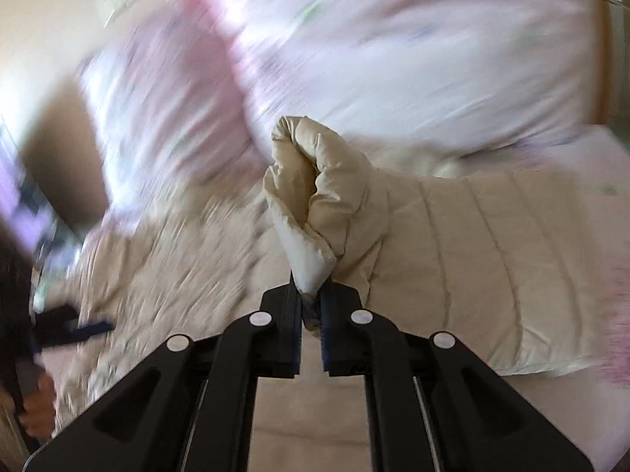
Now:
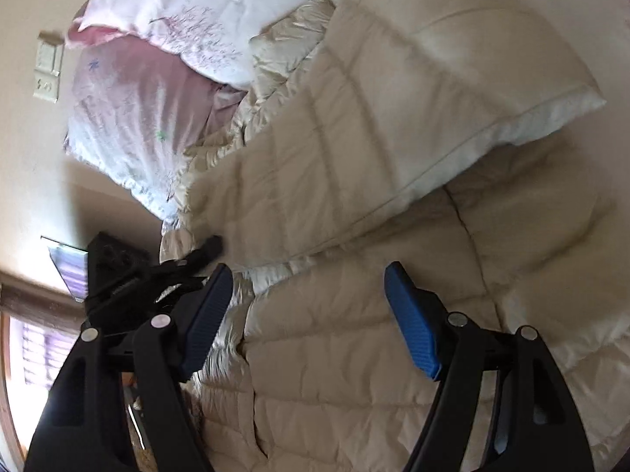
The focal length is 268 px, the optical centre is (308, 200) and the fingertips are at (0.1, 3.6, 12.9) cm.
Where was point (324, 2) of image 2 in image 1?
[406, 159]
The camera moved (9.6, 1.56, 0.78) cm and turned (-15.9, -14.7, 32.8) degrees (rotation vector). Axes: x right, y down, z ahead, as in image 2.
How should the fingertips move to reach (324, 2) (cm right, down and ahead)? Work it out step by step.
Same point in image 1: (406, 159)
Lens distortion: significant, but it mostly cancels in the depth
Corrected for the turn = (406, 159) rotated by (15.9, 14.7, -32.8) degrees = (434, -14)
Parallax in x = 434 − 324 = 110 px
Pixels from centre = 434 − 308 = 126 px
Depth = (focal length × move right − pixels from centre × move ahead) / parallax = (268 × 9.6 − 126 × 0.78) / 110 = (2572.8 − 98.28) / 110 = 2474.52 / 110 = 22.5 cm
Right of the camera ≈ 1.7 cm
Down from the camera ≈ -20.9 cm
From the fingertips = (right, down, depth) − fingertips = (1.7, -20.9, 22.5) − (0.1, 3.6, 12.9) = (1.6, -24.5, 9.6) cm
Between the fingers? no
